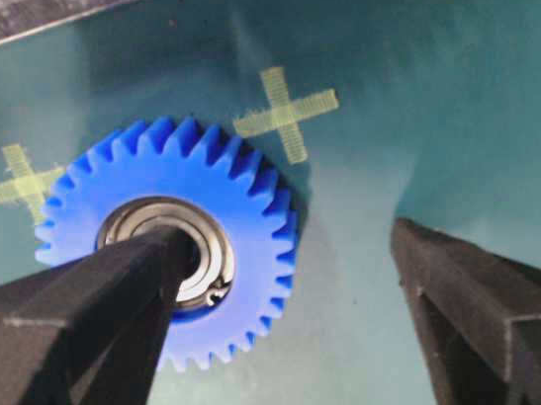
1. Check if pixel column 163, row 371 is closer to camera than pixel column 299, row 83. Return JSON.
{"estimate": false}
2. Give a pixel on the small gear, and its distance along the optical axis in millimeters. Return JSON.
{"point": [253, 237], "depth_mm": 151}
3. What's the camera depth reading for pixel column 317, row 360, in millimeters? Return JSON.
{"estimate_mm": 184}
